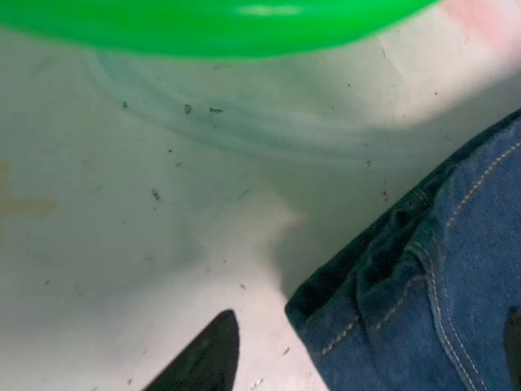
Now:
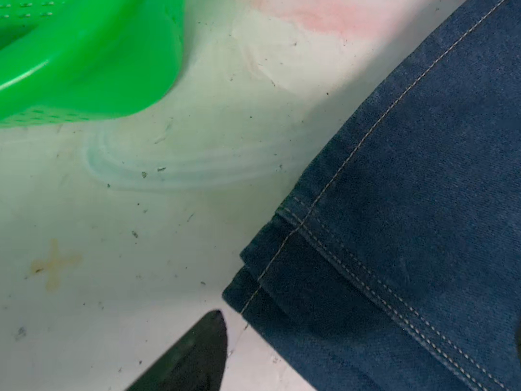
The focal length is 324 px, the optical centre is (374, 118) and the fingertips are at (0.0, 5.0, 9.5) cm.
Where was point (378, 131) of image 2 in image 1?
[495, 170]
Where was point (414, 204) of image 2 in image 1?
[494, 255]
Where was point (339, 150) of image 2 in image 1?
[464, 182]
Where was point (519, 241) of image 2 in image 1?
out of view
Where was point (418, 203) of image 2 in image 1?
[498, 254]
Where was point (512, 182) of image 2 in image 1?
out of view
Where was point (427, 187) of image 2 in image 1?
[509, 241]
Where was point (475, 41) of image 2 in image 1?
out of view
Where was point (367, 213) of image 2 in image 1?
[459, 256]
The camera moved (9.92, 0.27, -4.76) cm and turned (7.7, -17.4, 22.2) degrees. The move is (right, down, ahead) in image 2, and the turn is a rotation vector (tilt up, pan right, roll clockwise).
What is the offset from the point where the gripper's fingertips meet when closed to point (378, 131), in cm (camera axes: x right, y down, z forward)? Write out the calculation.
Match in image 1: (495, 170)
Lens distortion: small
Corrected for the turn = (495, 170) rotated by (-7.7, 17.4, -22.2) degrees = (652, 147)
Shift in x = 652 - 378 = 274 px
Pixels from centre = 652 - 374 = 278 px
Depth = (focal length * move right - pixels from centre * move ahead) / shift = (324 * 9.92 - 278 * (-4.76)) / 274 = (3214.08 - (-1323.28)) / 274 = 4537.36 / 274 = 16.6 cm
Right of the camera = (x - centre x) * depth / focal length = (378 - 374) * 16.6 / 324 = 0.2 cm
Down from the camera = (y - centre y) * depth / focal length = (131 - 118) * 16.6 / 324 = 0.7 cm
Offset = (right, down, depth) - fingertips = (0.2, 0.7, 16.6) - (0.0, 5.0, 9.5) = (0.2, -4.3, 7.1) cm
Between the fingers? no
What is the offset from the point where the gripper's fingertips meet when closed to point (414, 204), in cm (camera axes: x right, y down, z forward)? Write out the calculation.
Match in image 1: (494, 255)
Lens distortion: small
Corrected for the turn = (494, 255) rotated by (-7.7, 17.4, -22.2) degrees = (707, 250)
Shift in x = 707 - 414 = 293 px
Pixels from centre = 707 - 374 = 333 px
Depth = (focal length * move right - pixels from centre * move ahead) / shift = (324 * 9.92 - 333 * (-4.76)) / 293 = (3214.08 - (-1585.08)) / 293 = 4799.16 / 293 = 16.4 cm
Right of the camera: about 2.0 cm
Down from the camera: about 4.0 cm
Offset = (right, down, depth) - fingertips = (2.0, 4.0, 16.4) - (0.0, 5.0, 9.5) = (2.0, -1.0, 6.9) cm
Between the fingers? no
